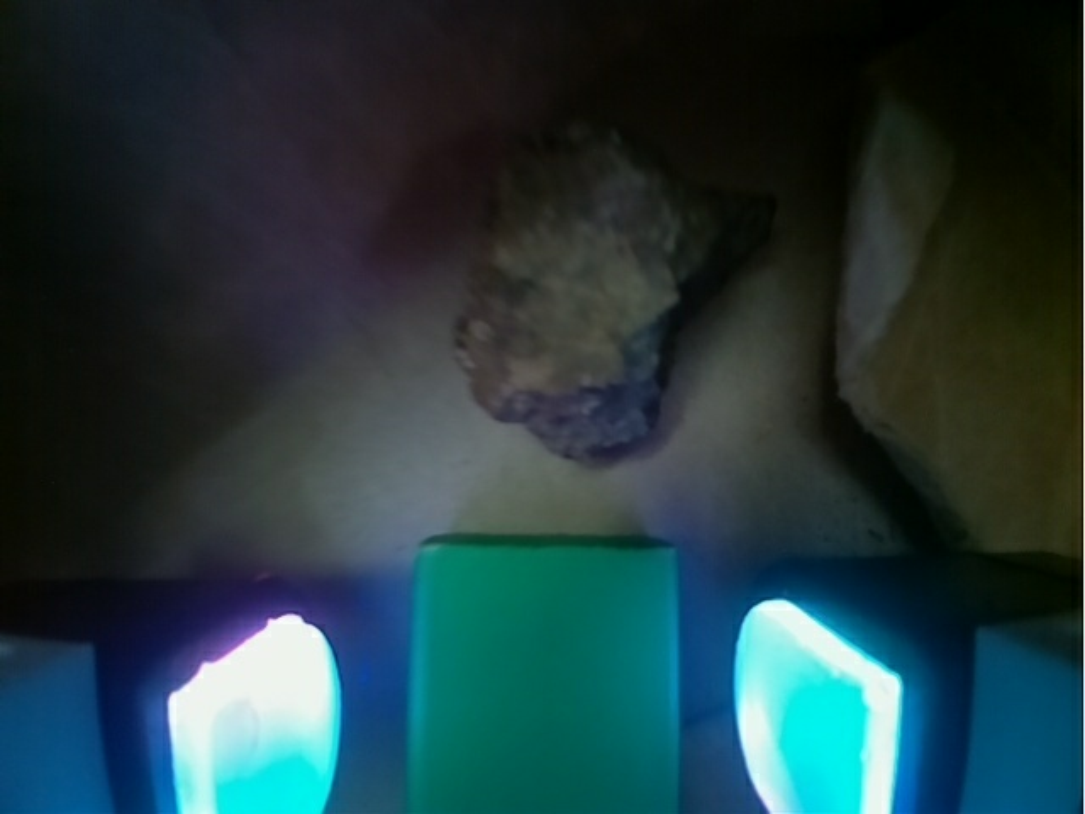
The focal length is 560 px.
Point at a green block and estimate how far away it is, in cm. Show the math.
Position in the image: (545, 645)
Opposite edges: (412, 674), (677, 674)
Apparent span = 677 − 412 = 265 px
True span ≈ 2.8 cm
Distance = focal length × true span ÷ apparent span = 560 × 2.8 ÷ 265 = 5.9 cm
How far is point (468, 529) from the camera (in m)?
0.075
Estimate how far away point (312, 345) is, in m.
0.076
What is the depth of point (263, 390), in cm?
7.6
